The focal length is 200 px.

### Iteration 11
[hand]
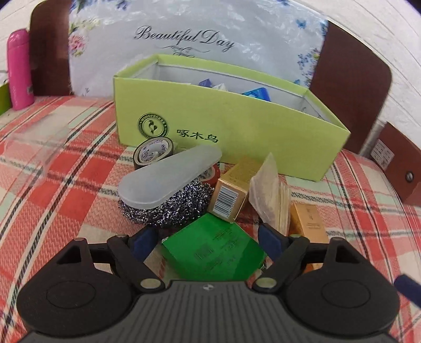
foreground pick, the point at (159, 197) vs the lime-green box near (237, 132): The point at (159, 197)
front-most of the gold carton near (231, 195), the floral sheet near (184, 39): The gold carton

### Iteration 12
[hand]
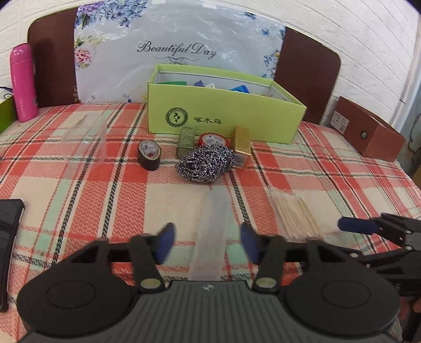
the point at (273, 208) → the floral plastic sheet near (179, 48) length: 36.9 centimeters
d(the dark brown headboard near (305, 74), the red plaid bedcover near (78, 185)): 55.1 centimeters
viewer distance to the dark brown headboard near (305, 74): 42.0 centimeters
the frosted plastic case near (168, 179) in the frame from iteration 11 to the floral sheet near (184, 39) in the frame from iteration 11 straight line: 27.2 centimeters
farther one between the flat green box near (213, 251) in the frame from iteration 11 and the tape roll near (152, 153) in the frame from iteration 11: The tape roll

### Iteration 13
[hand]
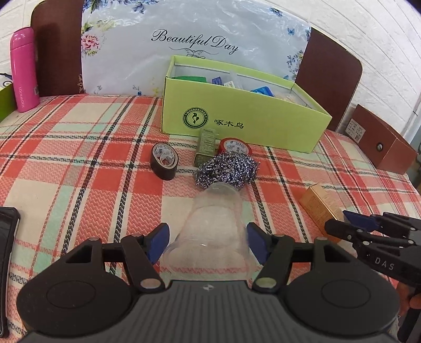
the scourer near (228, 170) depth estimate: 20.9 centimeters
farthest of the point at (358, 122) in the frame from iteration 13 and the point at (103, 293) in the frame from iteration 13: The point at (358, 122) in the frame from iteration 13
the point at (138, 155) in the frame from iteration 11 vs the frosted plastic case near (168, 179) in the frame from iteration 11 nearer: The frosted plastic case near (168, 179) in the frame from iteration 11

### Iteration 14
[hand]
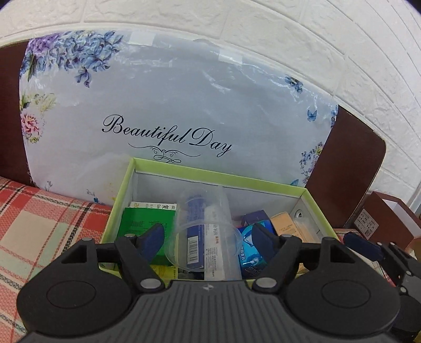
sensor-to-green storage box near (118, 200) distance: 17.8 centimeters
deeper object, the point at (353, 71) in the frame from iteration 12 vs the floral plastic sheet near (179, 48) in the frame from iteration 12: The point at (353, 71) in the frame from iteration 12
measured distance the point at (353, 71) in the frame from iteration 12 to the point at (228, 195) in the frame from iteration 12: 60.9 centimeters
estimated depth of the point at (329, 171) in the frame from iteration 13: 32.3 centimeters
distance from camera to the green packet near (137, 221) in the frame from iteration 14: 19.8 centimeters
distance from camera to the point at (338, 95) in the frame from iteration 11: 30.0 centimeters
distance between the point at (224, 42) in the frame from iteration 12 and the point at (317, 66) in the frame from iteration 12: 26.7 centimeters
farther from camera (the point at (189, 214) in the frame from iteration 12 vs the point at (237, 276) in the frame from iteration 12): The point at (189, 214) in the frame from iteration 12
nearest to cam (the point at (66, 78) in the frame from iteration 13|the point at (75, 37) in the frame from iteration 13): The point at (75, 37) in the frame from iteration 13
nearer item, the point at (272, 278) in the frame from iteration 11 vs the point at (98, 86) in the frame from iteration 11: The point at (272, 278) in the frame from iteration 11
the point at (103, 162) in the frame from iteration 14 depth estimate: 25.0 centimeters
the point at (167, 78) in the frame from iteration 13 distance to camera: 22.0 centimeters
